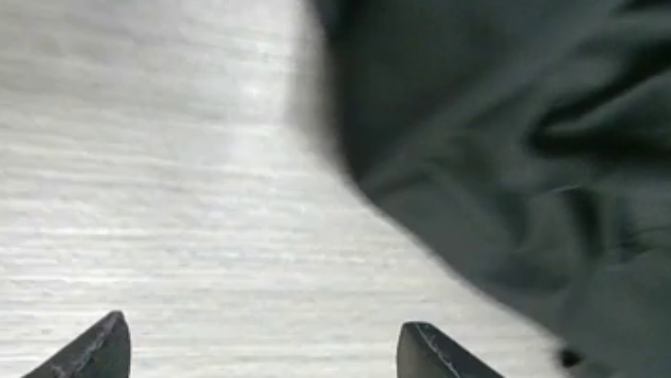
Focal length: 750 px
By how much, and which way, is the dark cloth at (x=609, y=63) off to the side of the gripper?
Right 11.5 cm
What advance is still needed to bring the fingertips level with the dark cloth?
12.5 cm
